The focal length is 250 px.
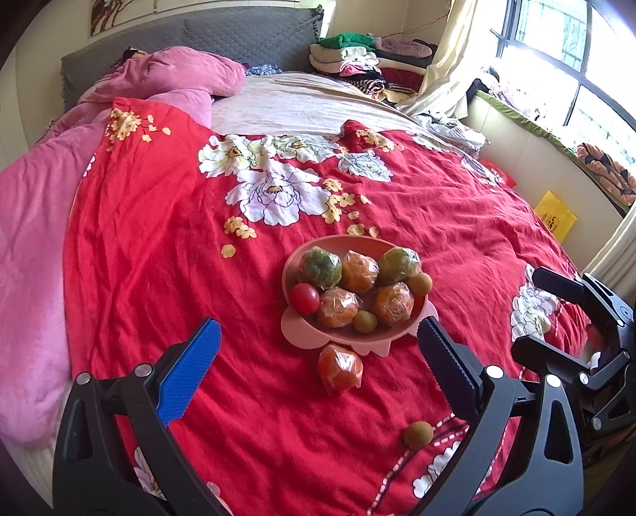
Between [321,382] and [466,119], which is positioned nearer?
[321,382]

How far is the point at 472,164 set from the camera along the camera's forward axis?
522 millimetres

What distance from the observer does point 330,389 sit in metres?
0.181

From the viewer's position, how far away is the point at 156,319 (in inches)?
8.00

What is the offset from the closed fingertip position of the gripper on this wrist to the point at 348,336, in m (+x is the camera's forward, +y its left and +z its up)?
(0.090, -0.030, -0.043)

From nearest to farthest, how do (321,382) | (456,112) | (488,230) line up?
(321,382) < (488,230) < (456,112)

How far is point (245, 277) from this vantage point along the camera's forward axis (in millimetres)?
244

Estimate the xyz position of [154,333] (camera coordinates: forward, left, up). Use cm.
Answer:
(19.6, 16.2, -7.9)

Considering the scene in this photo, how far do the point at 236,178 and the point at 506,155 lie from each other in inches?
73.17

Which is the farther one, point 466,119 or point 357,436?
point 466,119

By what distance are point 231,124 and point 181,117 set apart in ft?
0.853

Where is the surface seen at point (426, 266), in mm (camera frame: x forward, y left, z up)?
(283, -136, -15)

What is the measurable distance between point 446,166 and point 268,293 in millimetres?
507

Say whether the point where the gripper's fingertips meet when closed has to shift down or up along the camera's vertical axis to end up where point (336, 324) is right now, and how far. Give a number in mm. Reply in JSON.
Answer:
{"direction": "down", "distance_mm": 31}

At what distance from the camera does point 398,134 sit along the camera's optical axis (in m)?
0.586

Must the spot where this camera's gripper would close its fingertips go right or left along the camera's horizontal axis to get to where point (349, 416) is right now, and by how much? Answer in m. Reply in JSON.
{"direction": "right", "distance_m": 0.027}

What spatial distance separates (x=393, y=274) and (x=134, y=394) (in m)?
0.239

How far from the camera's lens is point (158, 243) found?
264mm

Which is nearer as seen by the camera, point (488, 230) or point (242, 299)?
point (242, 299)

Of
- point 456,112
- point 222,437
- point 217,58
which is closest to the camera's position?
point 222,437

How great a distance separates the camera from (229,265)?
0.252 m

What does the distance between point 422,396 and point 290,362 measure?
0.130 meters

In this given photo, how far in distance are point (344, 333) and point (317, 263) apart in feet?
0.238

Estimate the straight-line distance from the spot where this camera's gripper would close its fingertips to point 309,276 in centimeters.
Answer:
9.5

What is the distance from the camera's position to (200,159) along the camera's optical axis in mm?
374

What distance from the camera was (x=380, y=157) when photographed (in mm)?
446

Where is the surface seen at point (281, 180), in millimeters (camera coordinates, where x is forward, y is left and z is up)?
(367, 55, 114)
